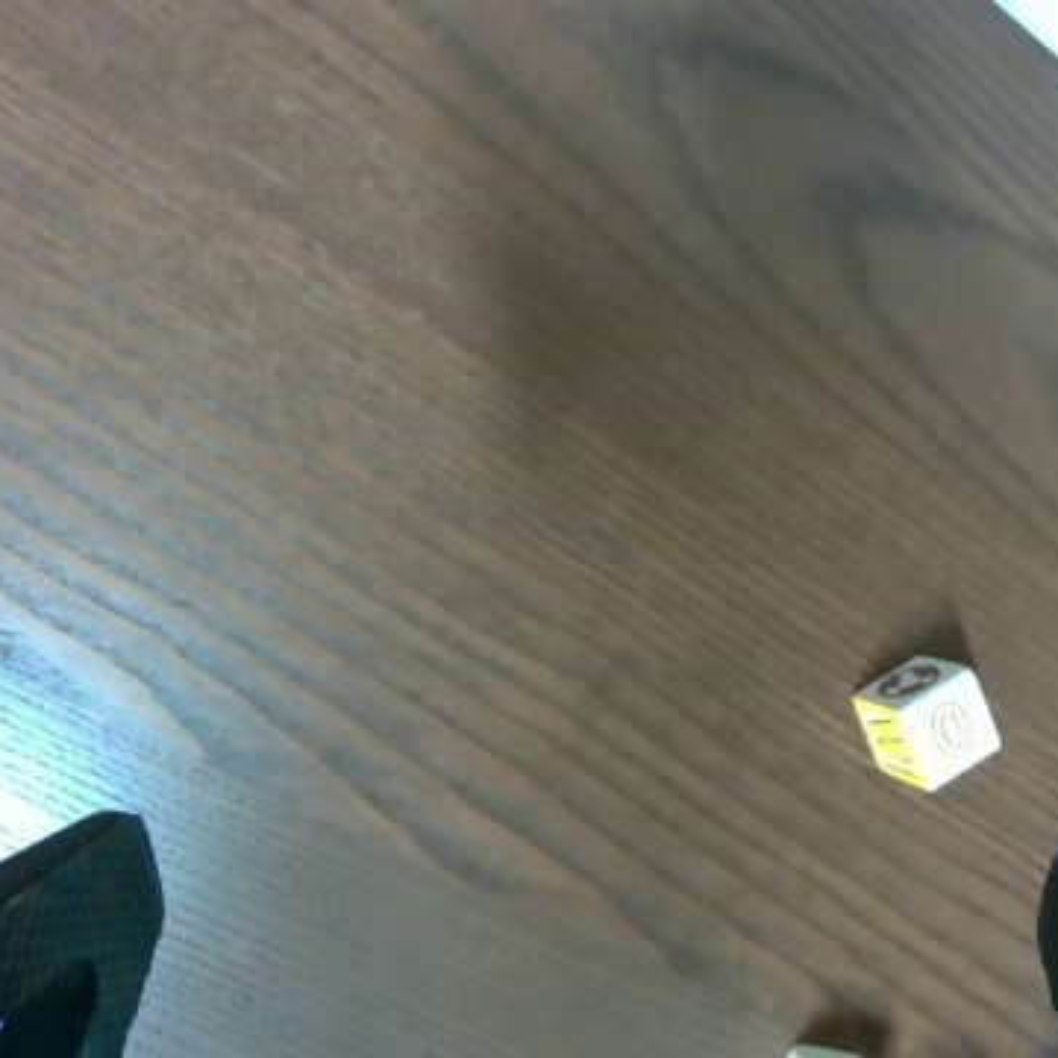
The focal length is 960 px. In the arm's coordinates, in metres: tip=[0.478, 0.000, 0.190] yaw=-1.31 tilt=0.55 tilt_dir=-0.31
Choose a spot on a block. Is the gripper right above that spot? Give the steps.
Block: pixel (921, 706)
Going straight down, the gripper lands at: (379, 642)
Offset right in the image ≈ 0.166 m
Offset up in the image ≈ -0.022 m
Image right, in the arm's axes = (cos(yaw), sin(yaw)) = (cos(-1.31), sin(-1.31)) = (0.258, -0.966)
Image up, in the arm's axes = (-sin(yaw), cos(yaw)) = (0.966, 0.258)
Move = offset right × image right + offset up × image up = 0.166 × (0.258, -0.966) + (-0.022) × (0.966, 0.258) = (0.022, -0.166) m
New position = tip + move = (0.478, 0.000) + (0.022, -0.166) = (0.500, -0.166) m
Distance to move = √(0.022² + (-0.166)²) = 0.167 m
Lined up (within 0.02 m)? 0.167 ≥ 0.02, so no
